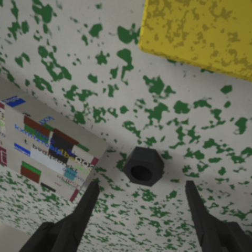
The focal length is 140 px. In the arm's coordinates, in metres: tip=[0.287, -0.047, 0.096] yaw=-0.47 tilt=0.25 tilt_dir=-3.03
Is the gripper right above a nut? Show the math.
Nut: at (142, 172)
Where the gripper would land: (143, 182)
Offset right in the image ≈ -0.004 m
Offset up in the image ≈ 0.003 m
Image right, in the arm's axes = (cos(yaw), sin(yaw)) = (cos(-0.47), sin(-0.47)) = (0.892, -0.453)
Image up, in the arm's axes = (-sin(yaw), cos(yaw)) = (0.453, 0.892)
Move = offset right · image right + offset up · image up = -0.004 · (0.892, -0.453) + 0.003 · (0.453, 0.892) = (-0.002, 0.004) m
Target = tip + move = (0.287, -0.047) + (-0.002, 0.004) = (0.285, -0.043) m
Length of the move = √((-0.002)² + 0.004²) = 0.004 m
Lined up (within 0.02 m)? 0.004 < 0.02, so yes
